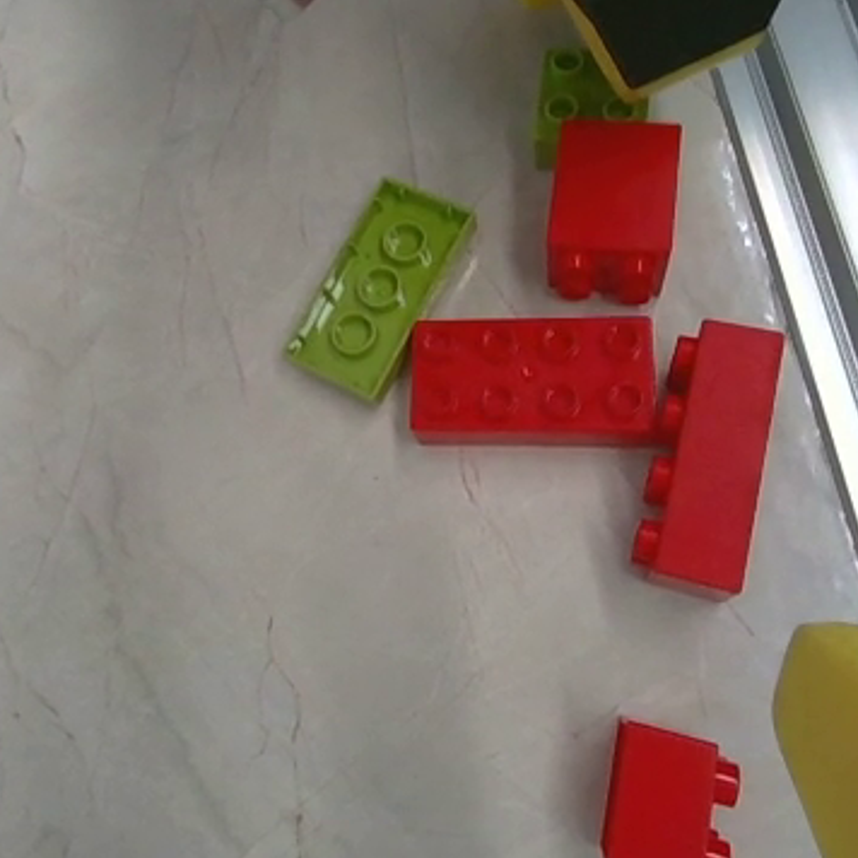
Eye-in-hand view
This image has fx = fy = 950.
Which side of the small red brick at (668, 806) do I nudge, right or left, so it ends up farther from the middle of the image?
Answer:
left
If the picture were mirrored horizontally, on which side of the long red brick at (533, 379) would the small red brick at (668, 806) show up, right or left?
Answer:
left
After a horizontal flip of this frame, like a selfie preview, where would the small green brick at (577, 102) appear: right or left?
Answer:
left
